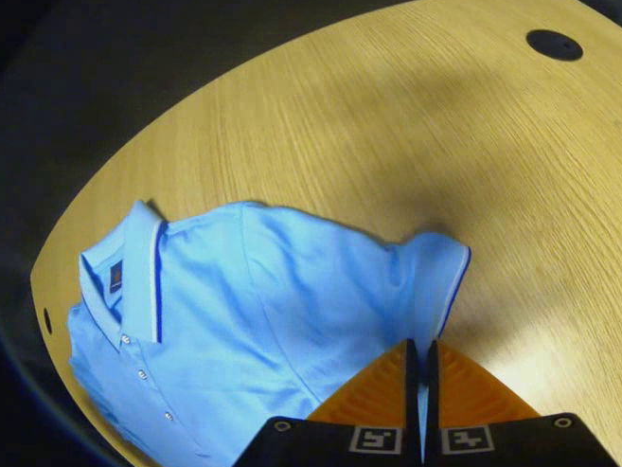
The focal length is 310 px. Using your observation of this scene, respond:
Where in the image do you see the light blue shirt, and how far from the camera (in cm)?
[235,322], 19.0 cm

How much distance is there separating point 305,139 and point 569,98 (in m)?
0.195

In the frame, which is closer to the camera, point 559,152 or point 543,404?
point 543,404

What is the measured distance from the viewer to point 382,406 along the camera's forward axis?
90 millimetres

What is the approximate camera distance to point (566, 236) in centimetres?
12.1

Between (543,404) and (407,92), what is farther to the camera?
(407,92)

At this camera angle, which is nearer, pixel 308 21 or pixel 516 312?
pixel 516 312

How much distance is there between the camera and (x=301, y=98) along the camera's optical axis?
0.216 metres

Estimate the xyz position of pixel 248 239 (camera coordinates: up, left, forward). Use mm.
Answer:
(-5, 42, 199)

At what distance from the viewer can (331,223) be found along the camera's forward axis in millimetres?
178

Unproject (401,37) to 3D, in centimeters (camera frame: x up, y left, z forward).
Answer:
(19.0, -6.1, 20.0)

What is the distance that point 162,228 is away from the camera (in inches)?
9.02

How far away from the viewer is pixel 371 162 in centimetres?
17.8

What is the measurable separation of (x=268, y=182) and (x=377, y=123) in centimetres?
8.6

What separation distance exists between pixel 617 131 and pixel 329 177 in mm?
207

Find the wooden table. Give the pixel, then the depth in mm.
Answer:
[566,227], 122 mm

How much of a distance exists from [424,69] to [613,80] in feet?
0.532

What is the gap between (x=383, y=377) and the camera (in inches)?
4.36

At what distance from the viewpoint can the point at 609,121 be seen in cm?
11.6
